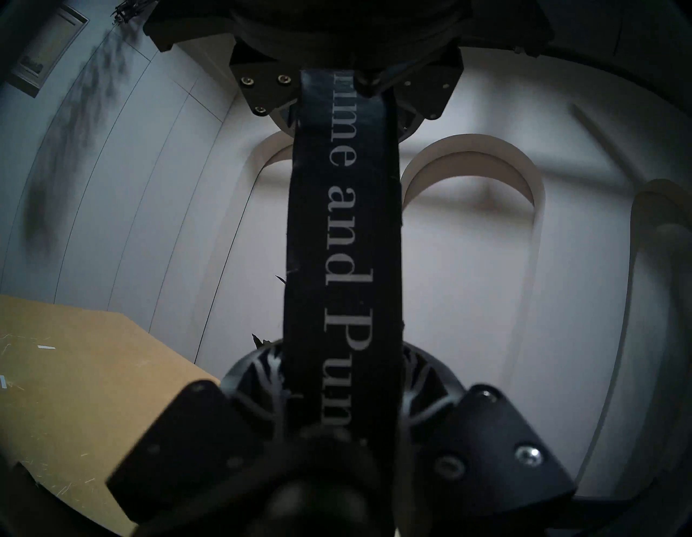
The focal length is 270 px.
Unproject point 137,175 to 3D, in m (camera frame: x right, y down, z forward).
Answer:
(-1.457, -0.673, 1.667)

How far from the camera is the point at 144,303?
76.65 inches

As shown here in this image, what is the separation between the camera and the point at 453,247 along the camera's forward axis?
1.548 m

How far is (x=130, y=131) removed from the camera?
1.528m

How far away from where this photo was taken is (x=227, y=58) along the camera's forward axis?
1.993 m

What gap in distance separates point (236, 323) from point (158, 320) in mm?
705

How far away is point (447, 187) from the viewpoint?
1.633 m

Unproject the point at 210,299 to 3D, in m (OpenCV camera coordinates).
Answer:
(-1.065, 0.237, 2.058)

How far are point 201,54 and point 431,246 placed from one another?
2325mm

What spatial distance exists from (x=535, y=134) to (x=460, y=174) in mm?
490

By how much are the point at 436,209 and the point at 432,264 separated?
35.3cm

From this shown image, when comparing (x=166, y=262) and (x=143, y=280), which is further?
(x=166, y=262)

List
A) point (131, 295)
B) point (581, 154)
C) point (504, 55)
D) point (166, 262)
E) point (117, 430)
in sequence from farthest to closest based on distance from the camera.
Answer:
point (166, 262) → point (131, 295) → point (504, 55) → point (581, 154) → point (117, 430)

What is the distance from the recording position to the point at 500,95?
1439 millimetres

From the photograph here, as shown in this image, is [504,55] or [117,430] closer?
[117,430]

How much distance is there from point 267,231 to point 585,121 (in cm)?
226.0

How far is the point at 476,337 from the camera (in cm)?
139.6

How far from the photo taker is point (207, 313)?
206.0 cm

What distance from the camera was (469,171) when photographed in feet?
5.266

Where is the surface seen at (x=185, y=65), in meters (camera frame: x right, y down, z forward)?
(-1.212, -1.570, 1.702)

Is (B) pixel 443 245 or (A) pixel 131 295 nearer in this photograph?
(B) pixel 443 245

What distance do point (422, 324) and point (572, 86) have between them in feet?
5.927

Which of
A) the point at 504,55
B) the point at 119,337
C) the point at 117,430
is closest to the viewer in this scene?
the point at 117,430
